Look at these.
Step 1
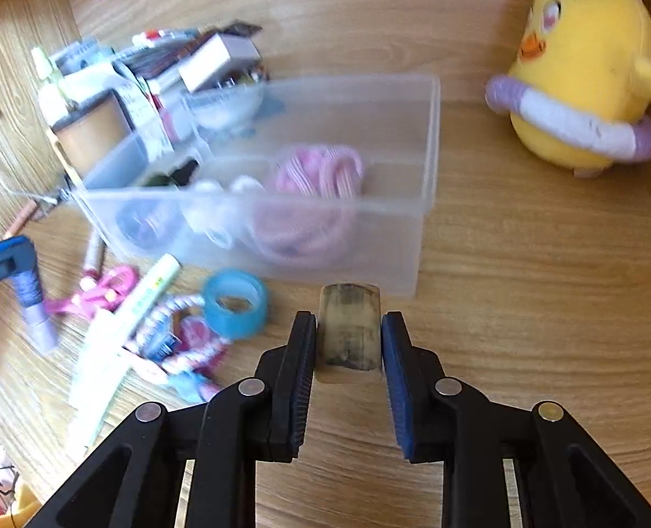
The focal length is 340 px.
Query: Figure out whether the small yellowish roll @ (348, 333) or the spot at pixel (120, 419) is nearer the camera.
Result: The small yellowish roll @ (348, 333)
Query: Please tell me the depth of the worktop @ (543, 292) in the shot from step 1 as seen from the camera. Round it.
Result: Approx. 17cm
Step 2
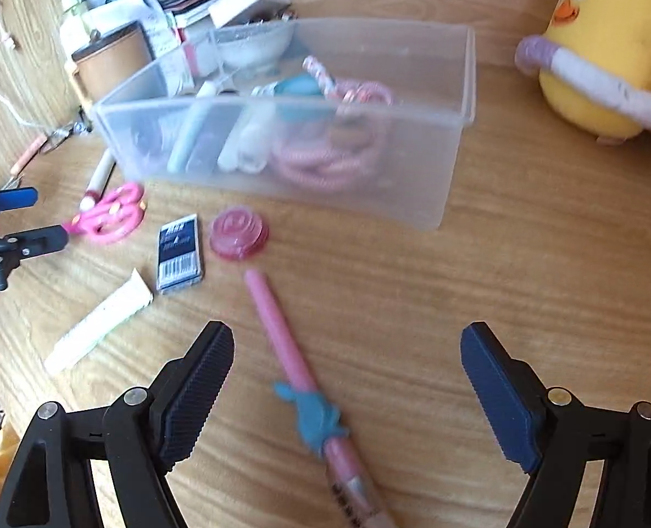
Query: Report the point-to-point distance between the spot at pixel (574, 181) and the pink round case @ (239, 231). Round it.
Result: Approx. 23cm
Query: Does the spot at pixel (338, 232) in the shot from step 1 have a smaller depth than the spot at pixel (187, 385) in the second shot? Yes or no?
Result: No
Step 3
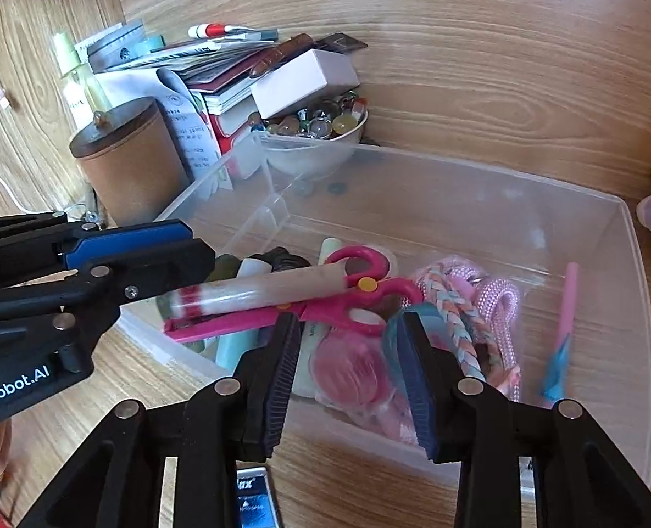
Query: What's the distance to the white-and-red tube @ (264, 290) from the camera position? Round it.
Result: Approx. 15cm
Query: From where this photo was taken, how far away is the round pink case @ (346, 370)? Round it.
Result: Approx. 15cm
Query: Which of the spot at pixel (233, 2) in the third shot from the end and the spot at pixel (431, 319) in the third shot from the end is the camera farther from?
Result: The spot at pixel (233, 2) in the third shot from the end
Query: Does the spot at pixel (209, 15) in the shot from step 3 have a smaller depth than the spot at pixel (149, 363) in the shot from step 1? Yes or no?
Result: No
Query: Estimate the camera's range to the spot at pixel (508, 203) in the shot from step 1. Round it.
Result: Approx. 22cm
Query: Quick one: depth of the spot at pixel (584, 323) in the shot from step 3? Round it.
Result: Approx. 17cm
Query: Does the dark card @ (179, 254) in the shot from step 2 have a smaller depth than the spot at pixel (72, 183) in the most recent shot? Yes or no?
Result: Yes
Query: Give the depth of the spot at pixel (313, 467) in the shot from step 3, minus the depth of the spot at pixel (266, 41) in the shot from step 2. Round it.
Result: -11cm
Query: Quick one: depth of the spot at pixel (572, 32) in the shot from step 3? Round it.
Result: Approx. 16cm
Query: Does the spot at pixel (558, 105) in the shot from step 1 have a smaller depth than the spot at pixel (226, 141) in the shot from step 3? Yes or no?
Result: Yes
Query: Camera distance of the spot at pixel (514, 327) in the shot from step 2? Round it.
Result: Approx. 14cm
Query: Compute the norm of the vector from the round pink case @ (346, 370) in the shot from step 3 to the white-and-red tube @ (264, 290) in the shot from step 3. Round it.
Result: Approx. 5cm
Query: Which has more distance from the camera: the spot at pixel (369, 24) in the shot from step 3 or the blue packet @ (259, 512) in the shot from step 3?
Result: The spot at pixel (369, 24) in the shot from step 3
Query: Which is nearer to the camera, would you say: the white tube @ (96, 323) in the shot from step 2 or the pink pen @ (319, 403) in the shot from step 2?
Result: The pink pen
